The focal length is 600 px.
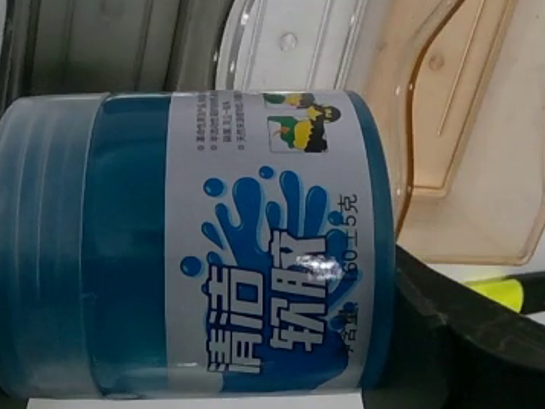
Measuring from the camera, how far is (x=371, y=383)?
4.44 inches

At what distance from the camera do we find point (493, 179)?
0.353 m

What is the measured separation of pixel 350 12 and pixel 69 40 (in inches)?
5.13

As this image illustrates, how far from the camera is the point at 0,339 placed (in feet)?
0.326

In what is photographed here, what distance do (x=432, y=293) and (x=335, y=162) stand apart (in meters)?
0.026

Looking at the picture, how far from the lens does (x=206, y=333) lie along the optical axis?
9.8 cm

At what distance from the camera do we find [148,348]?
3.88 inches

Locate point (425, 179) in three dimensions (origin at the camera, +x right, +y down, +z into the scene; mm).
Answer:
(84, -15, 341)

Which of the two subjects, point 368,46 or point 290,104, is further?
point 368,46

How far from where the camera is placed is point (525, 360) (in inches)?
2.67

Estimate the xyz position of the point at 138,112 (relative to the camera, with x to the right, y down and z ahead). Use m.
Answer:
(-0.024, -0.017, 0.107)

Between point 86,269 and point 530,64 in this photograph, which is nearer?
point 86,269

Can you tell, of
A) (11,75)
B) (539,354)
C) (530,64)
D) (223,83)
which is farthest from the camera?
(530,64)

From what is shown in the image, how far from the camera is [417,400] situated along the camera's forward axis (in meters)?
0.096

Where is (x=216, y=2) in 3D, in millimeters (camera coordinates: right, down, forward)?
(-25, -90, 259)

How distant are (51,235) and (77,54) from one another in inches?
6.91

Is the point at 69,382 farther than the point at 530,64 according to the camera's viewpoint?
No

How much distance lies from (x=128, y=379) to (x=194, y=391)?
1.2 cm

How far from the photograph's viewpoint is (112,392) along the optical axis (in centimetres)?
10.6

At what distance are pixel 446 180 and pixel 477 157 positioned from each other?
22 millimetres

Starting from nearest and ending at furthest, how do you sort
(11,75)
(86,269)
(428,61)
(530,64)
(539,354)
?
1. (539,354)
2. (86,269)
3. (11,75)
4. (428,61)
5. (530,64)

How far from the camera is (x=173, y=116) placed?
10.6cm

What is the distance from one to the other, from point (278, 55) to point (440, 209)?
0.463 ft
